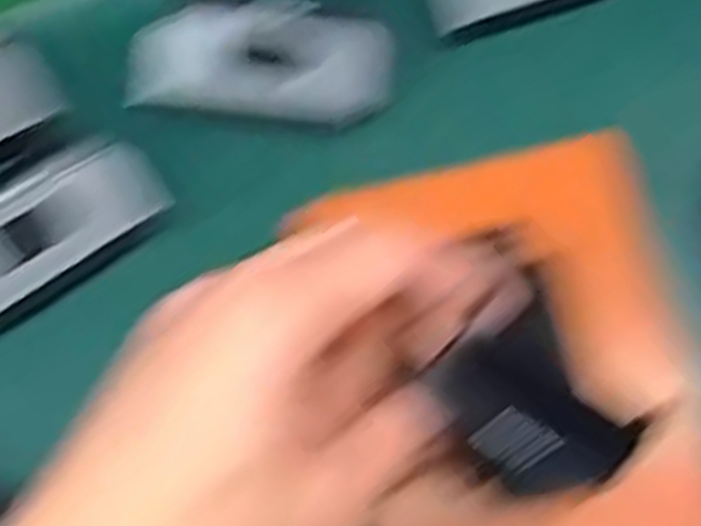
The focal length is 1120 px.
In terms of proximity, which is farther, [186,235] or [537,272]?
[186,235]

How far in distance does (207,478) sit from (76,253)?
160 mm

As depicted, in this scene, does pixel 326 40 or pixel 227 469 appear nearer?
pixel 227 469

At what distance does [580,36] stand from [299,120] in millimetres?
134

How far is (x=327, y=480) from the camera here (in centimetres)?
25.6

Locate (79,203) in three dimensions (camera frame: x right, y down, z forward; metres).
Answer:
(-0.089, -0.020, 0.381)

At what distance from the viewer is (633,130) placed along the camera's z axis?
45.1 cm

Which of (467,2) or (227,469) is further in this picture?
(467,2)

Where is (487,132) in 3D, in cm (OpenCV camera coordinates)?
(5.7, -5.5, 46.2)

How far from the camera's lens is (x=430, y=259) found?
0.289m

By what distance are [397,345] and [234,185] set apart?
172 millimetres

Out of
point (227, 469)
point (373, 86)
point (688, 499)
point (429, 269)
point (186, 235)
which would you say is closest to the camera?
point (227, 469)

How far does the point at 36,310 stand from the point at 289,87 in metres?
0.117

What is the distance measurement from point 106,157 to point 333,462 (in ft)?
0.542

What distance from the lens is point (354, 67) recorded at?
38.7 cm

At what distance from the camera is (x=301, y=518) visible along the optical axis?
0.822 feet

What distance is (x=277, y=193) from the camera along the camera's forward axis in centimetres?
43.8

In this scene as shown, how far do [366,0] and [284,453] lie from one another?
23.1cm

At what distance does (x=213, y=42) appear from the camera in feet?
1.285

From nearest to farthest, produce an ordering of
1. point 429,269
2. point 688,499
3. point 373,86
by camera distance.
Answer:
point 429,269, point 688,499, point 373,86

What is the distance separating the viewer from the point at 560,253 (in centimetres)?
36.6

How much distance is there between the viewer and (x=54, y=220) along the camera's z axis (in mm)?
380

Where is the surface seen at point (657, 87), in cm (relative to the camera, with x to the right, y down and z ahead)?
(12.5, -7.1, 44.5)
